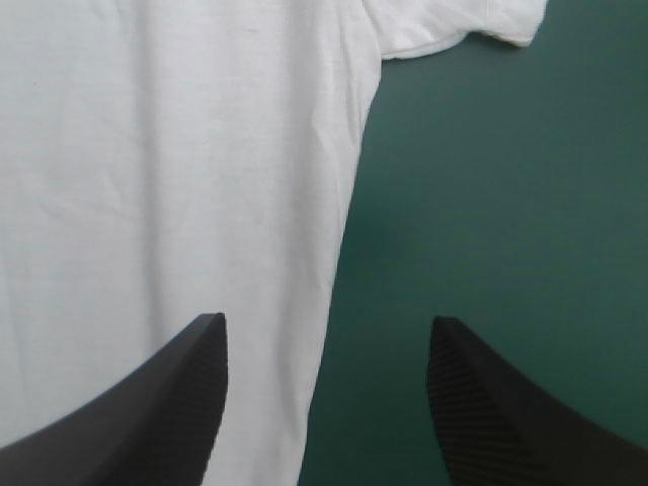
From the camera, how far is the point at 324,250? 21.5 centimeters.
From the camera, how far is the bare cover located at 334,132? 20.9 centimeters.
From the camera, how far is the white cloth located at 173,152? 20.6 centimeters.
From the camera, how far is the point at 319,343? 22.0 centimeters.
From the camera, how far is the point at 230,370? 21.9 centimeters.
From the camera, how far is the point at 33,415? 21.6 centimeters.
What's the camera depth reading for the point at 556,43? 21.0 centimeters.
